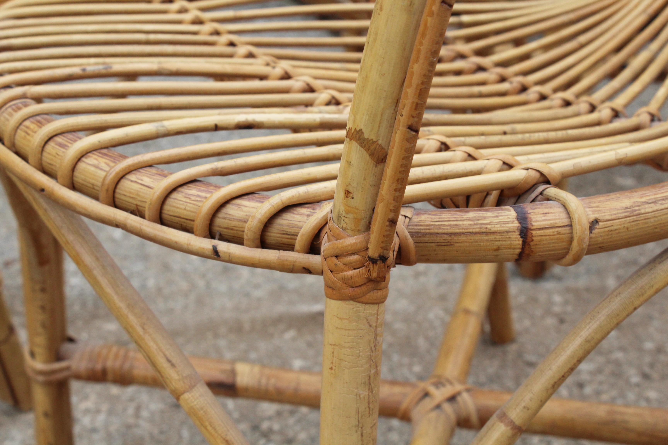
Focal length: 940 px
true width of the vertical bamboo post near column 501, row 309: 28 millimeters
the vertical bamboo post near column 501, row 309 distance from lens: 1046 millimeters
